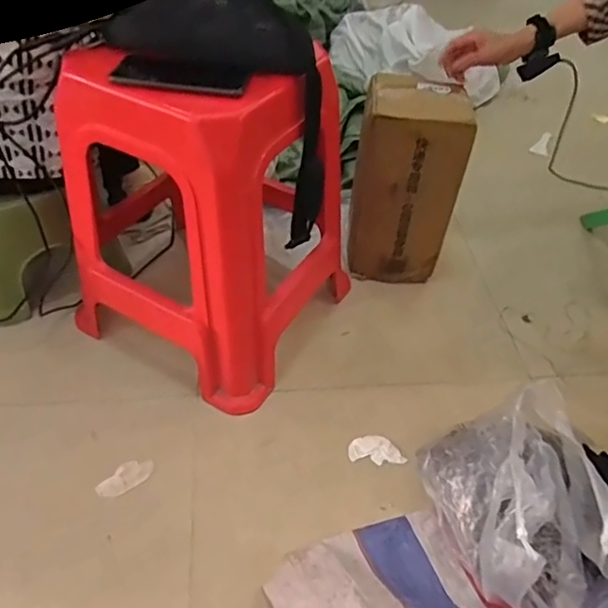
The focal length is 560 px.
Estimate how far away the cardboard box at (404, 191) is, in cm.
106.4
